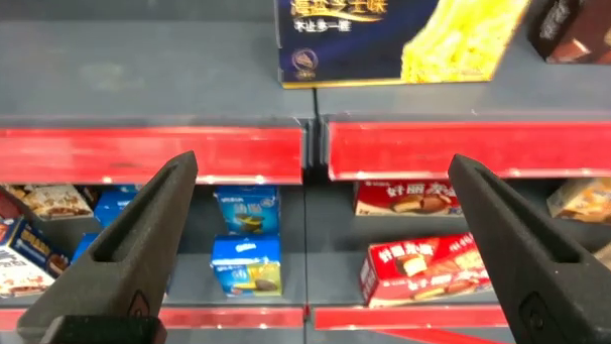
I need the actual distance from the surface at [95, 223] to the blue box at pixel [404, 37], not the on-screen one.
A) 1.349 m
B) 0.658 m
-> B
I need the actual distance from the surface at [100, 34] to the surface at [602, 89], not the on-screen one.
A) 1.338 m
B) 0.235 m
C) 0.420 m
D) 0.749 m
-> C
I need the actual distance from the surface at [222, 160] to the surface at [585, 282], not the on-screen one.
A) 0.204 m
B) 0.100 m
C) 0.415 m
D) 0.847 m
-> A
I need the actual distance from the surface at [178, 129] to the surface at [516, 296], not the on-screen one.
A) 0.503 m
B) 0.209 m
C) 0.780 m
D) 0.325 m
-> B
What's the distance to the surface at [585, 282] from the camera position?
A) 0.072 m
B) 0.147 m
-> A
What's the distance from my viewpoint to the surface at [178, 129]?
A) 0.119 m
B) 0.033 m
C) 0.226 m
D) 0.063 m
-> C
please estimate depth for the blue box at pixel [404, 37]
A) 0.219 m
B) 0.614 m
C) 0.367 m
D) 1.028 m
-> A
